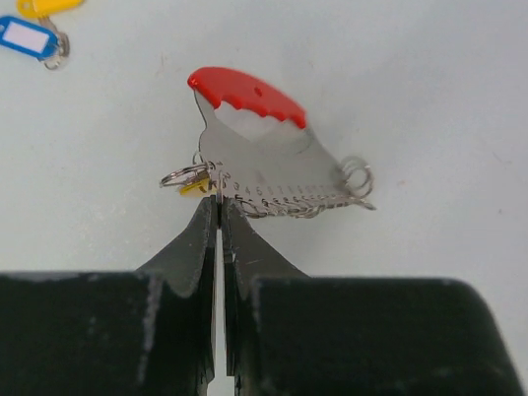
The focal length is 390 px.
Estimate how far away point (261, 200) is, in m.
0.167
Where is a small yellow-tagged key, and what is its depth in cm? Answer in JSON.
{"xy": [42, 1], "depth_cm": 27.0}
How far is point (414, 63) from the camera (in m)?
0.289
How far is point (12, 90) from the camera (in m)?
0.267
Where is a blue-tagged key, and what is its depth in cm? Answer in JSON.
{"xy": [16, 33], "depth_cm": 26.9}
